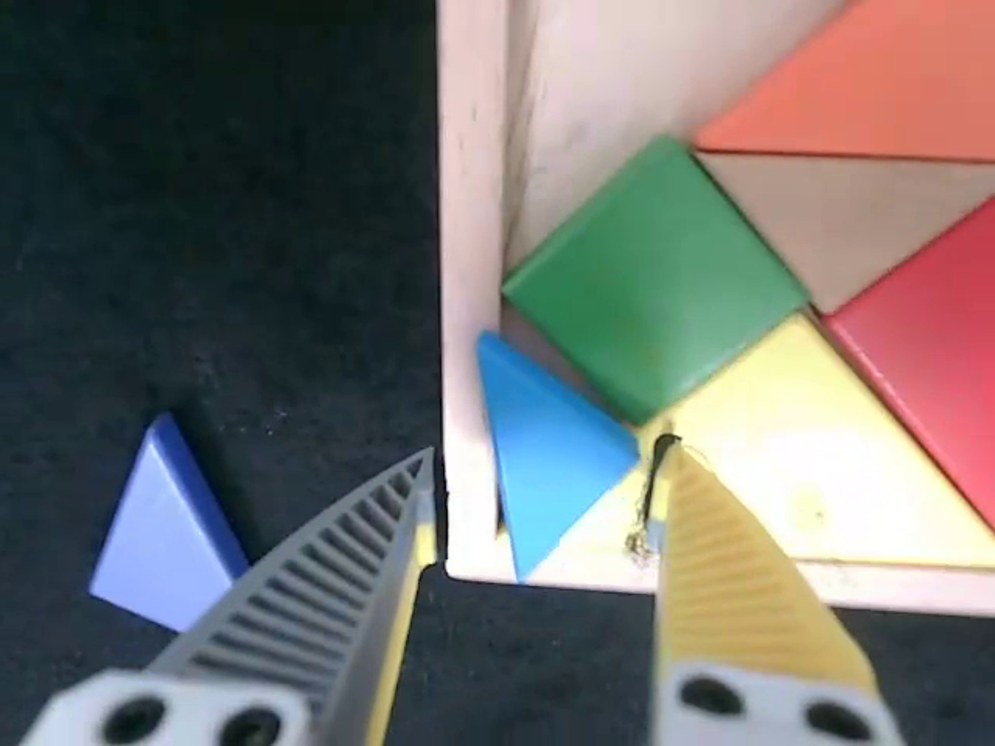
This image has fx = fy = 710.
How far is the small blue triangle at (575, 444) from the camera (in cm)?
12.2
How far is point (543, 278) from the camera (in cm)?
11.6
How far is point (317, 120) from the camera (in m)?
0.117
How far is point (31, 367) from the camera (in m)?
0.141
